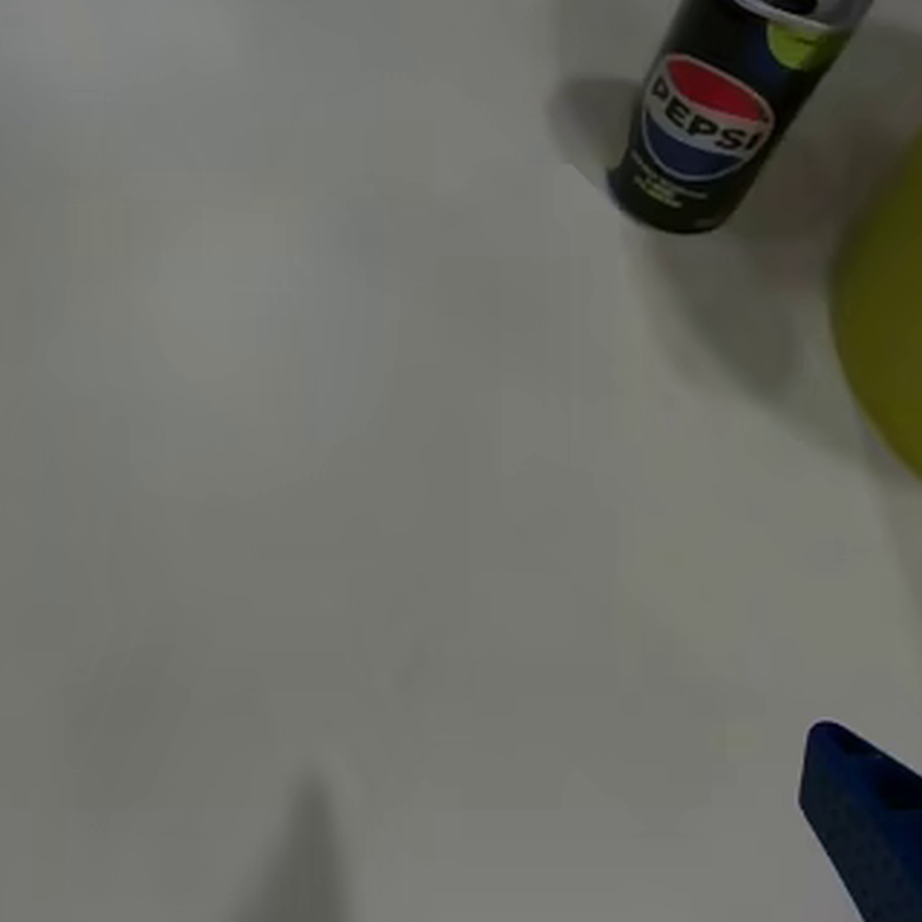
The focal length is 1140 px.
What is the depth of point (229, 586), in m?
0.326
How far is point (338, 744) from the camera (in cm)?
31.2
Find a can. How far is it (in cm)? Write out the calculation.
Position in the image: (744, 76)
Edges: (665, 40), (803, 105)
Size in the image = sqrt((803 - 665)**2 + (105 - 40)**2) = 153 px
Actual size ~ 4.9 cm
Distance from the camera = focal length * actual size / size in the image = 1140 * 4.9 / 153 = 36.5 cm
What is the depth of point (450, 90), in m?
0.436
